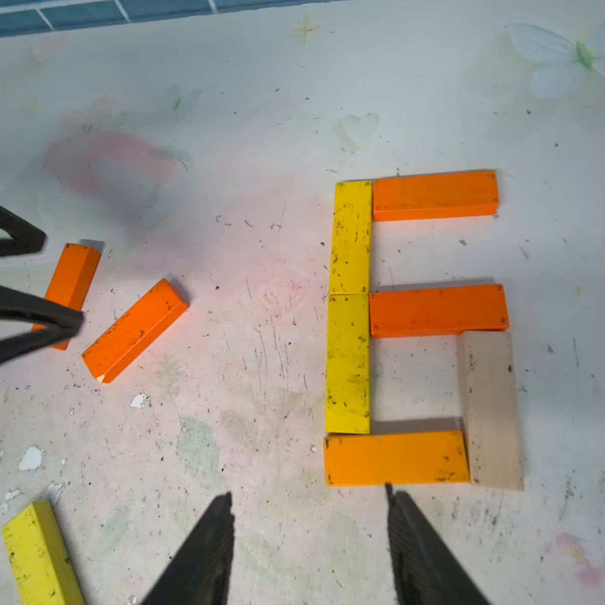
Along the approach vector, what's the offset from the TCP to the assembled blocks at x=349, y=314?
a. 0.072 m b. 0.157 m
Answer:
b.
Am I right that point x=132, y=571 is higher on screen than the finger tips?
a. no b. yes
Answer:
a.
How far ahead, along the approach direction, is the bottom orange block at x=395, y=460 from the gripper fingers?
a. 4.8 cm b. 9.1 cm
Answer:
b.
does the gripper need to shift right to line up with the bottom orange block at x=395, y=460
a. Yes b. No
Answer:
a.
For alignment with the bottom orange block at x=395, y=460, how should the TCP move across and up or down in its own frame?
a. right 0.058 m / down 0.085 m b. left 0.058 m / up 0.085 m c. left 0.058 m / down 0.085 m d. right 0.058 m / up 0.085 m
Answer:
a.
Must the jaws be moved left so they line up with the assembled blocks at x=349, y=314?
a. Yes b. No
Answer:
b.
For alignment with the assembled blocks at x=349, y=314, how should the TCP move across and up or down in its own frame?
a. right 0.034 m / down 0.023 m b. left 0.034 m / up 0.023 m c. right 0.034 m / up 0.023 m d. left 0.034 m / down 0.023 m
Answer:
a.
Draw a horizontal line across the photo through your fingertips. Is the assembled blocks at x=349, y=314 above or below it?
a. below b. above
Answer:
b.
